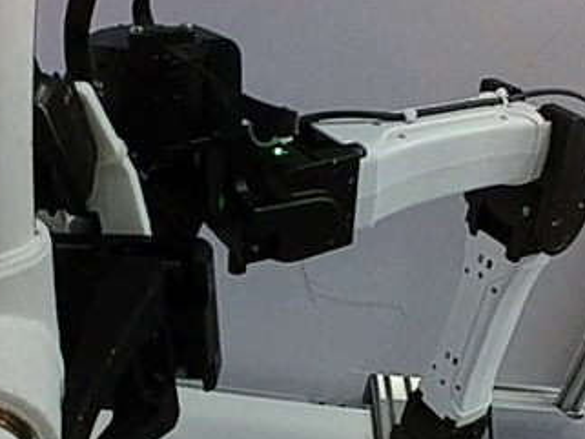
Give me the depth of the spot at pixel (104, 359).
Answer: about 17.2 centimetres
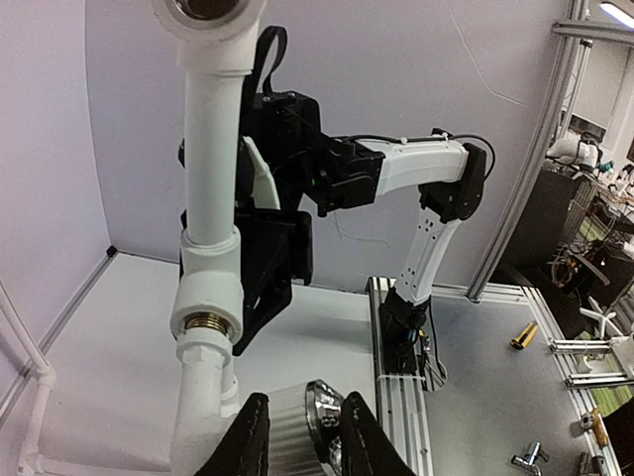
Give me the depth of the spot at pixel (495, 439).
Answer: about 51.5 centimetres
